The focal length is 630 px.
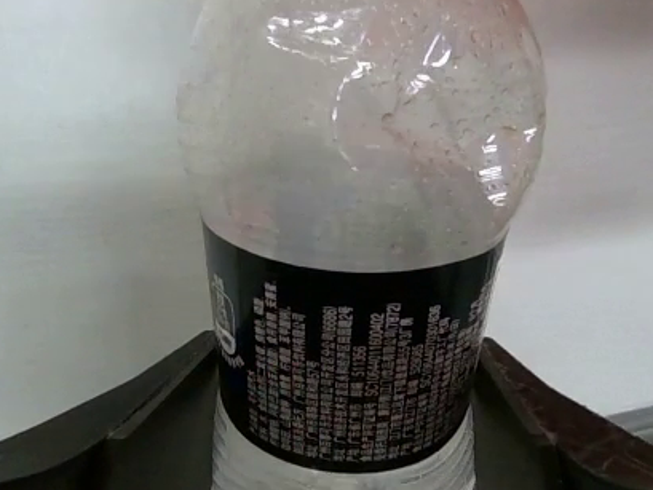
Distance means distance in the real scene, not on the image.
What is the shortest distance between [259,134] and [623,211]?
0.181 metres

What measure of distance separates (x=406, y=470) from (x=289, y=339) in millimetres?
37

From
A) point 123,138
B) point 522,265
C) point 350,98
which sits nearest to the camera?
point 350,98

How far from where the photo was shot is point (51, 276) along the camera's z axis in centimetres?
19.4

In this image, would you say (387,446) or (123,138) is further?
(123,138)

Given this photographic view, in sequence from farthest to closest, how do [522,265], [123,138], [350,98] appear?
[522,265] > [123,138] > [350,98]

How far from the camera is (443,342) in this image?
0.108 m

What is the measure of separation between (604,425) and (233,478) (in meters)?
0.072

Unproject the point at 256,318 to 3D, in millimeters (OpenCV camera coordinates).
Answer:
(-12, 13, 107)

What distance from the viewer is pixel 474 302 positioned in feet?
0.364

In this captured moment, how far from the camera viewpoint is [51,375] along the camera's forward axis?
20.6cm

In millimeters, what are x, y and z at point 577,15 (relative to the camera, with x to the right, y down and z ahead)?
(81, -74, 200)

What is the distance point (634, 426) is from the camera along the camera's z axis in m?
0.280

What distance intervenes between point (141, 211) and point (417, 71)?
4.68 inches

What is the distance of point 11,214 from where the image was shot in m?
0.185

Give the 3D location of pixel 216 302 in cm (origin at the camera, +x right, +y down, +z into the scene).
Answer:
(-2.0, 1.1, 11.8)

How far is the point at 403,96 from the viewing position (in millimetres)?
98

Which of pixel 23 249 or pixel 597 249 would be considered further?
pixel 597 249

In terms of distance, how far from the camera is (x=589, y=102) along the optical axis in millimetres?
213

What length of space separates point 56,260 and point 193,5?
0.085 m

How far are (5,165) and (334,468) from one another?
0.421ft

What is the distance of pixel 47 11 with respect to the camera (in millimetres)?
169
